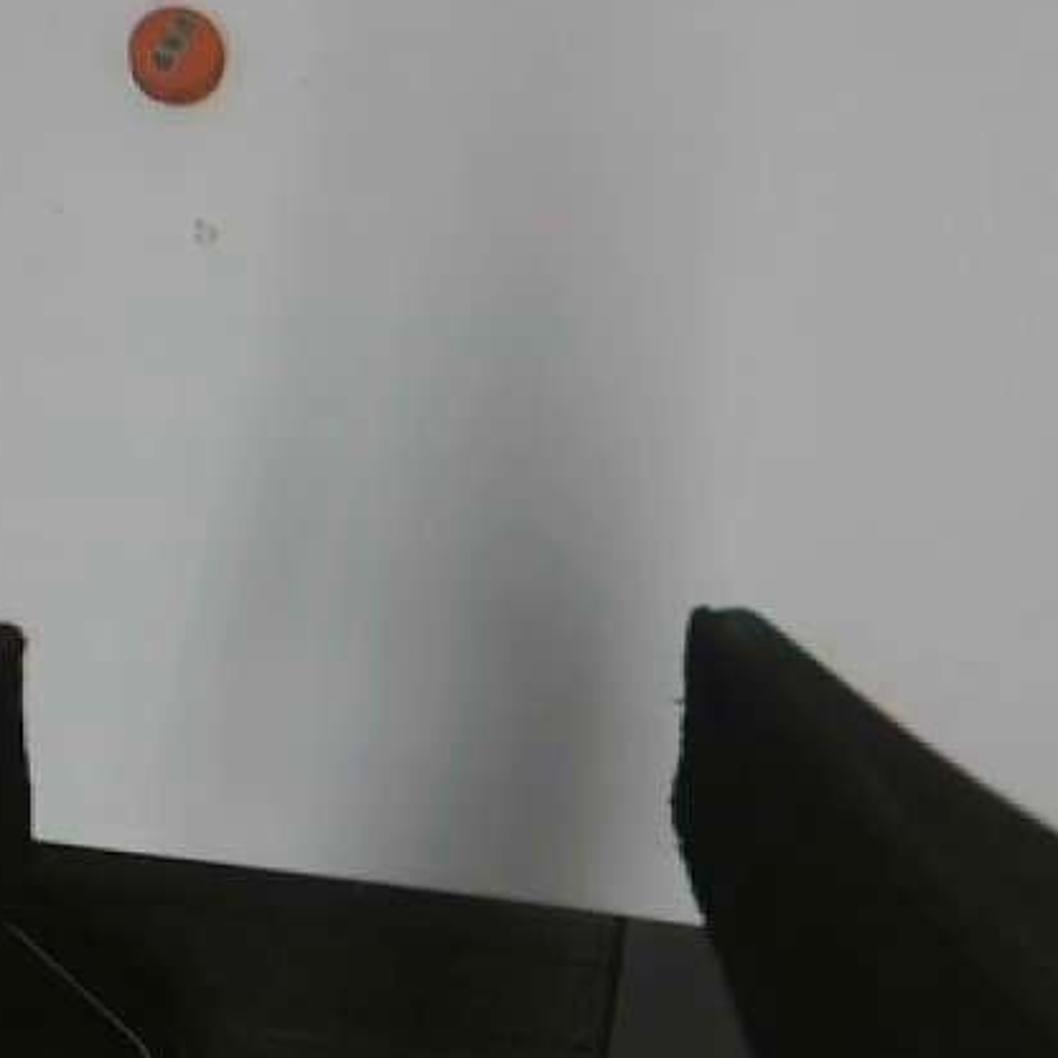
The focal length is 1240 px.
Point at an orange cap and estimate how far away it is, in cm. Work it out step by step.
Location: (179, 54)
Edges: (178, 6), (178, 103)
Apparent size = 103 - 6 = 97 px
Actual size: about 3.0 cm
Distance = focal length * actual size / apparent size = 1240 * 3.0 / 97 = 38.4 cm
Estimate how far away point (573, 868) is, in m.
0.345
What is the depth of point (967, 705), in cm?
36.1
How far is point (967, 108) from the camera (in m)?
0.407
